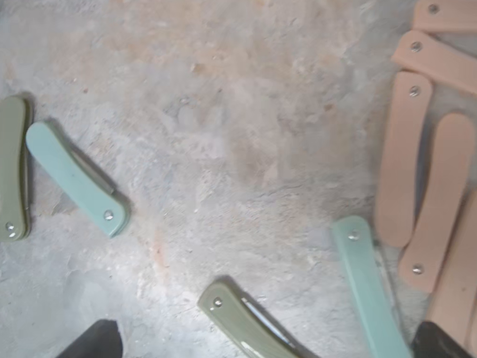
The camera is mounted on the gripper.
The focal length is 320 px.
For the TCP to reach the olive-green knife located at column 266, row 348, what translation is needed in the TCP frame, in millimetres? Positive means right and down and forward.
(+1, +108, +67)
